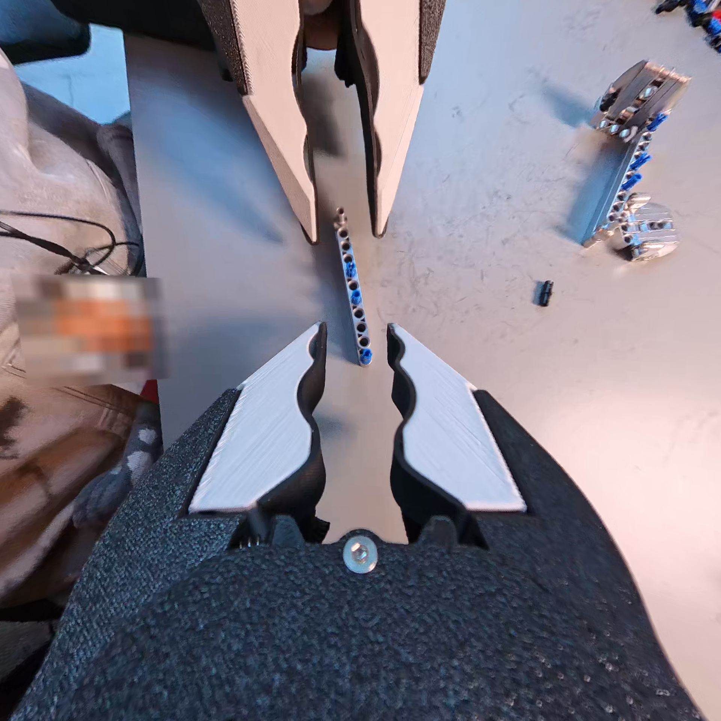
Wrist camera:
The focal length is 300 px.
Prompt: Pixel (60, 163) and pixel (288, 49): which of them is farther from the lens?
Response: pixel (60, 163)

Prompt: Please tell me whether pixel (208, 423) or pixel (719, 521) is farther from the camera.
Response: pixel (719, 521)

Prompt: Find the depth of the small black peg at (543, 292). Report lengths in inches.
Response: 7.4 inches

